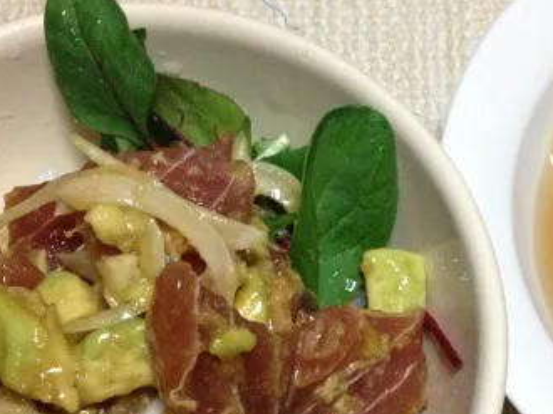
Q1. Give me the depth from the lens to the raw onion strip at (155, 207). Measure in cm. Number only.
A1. 34

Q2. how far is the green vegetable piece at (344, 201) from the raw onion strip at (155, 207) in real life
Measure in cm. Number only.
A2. 4

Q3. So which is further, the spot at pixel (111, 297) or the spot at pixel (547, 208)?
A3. spot at pixel (547, 208)

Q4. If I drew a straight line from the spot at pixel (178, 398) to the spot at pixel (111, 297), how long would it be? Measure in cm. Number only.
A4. 3

